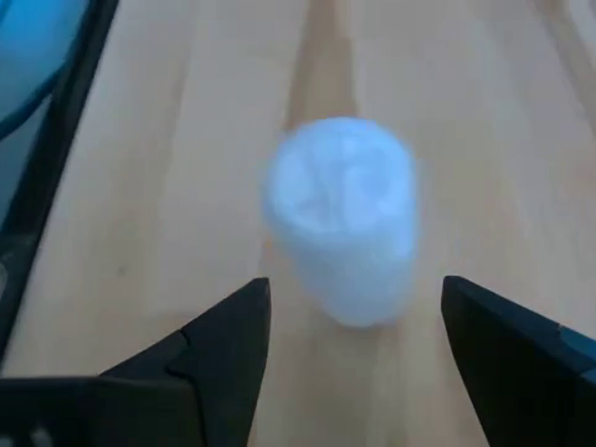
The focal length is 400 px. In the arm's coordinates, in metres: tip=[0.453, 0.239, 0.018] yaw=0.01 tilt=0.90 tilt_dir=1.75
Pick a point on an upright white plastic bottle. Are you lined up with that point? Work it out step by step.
Upright white plastic bottle: at (342, 217)
Where the gripper would land if lowered vertically: (363, 292)
Offset right in the picture ≈ 0.000 m
Offset up in the picture ≈ 0.005 m
Picture right, in the arm's axes = (cos(yaw), sin(yaw)) = (cos(0.01), sin(0.01)) = (1.000, 0.010)
Picture up, in the arm's axes = (-sin(yaw), cos(yaw)) = (-0.010, 1.000)
Move = offset right * picture right + offset up * picture up = 0.000 * (1.000, 0.010) + 0.005 * (-0.010, 1.000) = (0.000, 0.005) m
Goal = tip + move = (0.453, 0.239) + (0.000, 0.005) = (0.453, 0.244) m
Distance to move = sqrt(0.000^2 + 0.005^2) = 0.005 m
Lined up (within 0.02 m)? 0.005 < 0.02, so yes
